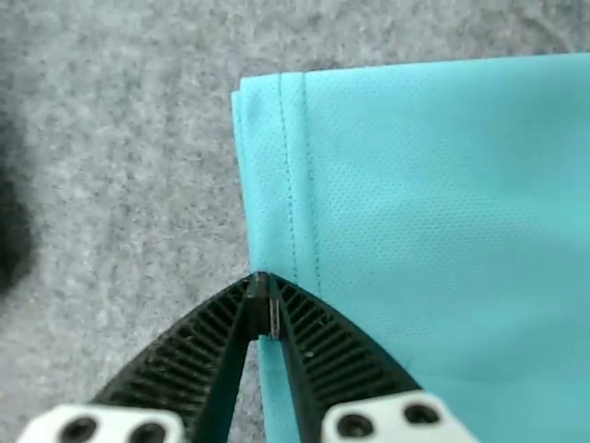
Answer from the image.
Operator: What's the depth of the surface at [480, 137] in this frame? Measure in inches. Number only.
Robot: 4.6
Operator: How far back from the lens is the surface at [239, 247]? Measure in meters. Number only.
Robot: 0.129
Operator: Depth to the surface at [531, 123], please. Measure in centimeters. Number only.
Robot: 11.6
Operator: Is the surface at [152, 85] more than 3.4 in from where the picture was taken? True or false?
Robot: true
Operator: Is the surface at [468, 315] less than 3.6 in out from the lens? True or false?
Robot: false
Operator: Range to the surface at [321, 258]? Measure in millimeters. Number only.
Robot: 122
